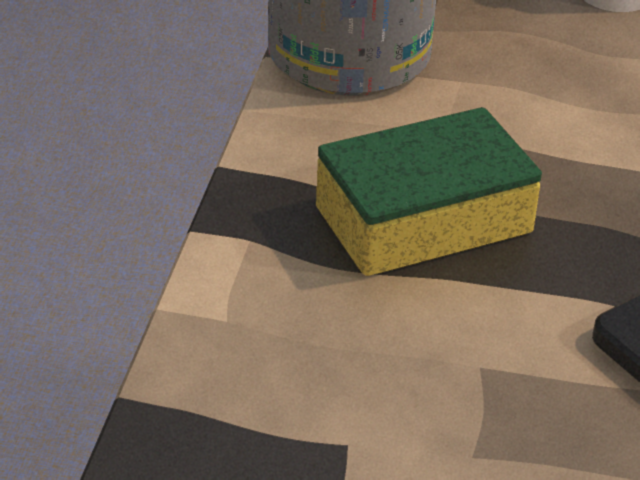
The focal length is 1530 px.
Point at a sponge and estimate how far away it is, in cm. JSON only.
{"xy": [426, 190], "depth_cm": 68.3}
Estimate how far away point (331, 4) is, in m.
0.763
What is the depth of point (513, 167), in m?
0.698
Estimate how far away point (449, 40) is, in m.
0.848
